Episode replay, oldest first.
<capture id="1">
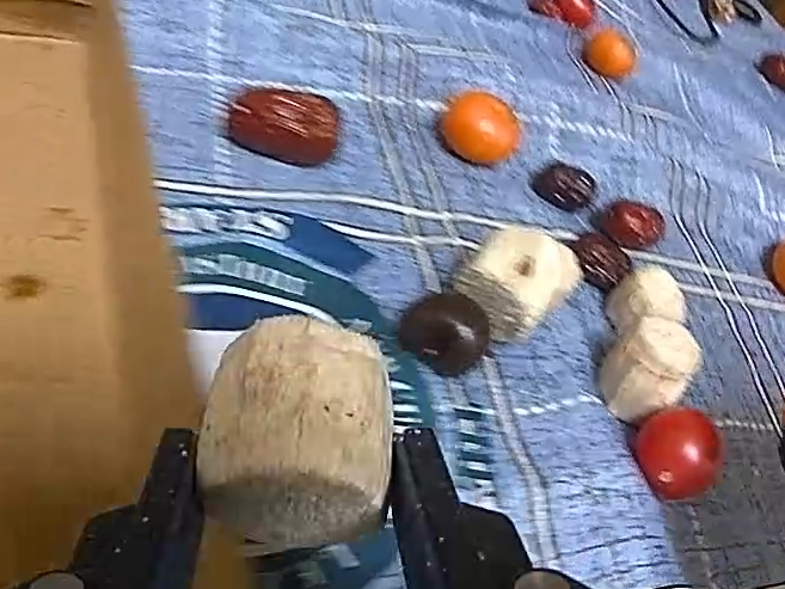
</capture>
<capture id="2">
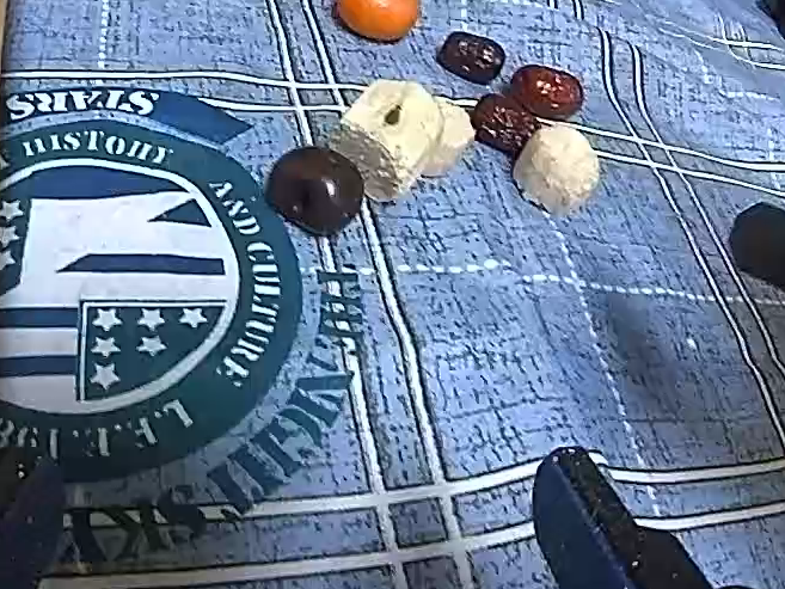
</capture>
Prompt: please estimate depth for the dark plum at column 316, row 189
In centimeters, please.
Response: It's roughly 20.9cm from the lens.

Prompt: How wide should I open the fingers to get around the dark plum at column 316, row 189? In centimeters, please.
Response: Best guess: 2.7cm.

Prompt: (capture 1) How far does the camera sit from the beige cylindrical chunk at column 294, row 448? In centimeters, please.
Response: About 10.6cm from the camera.

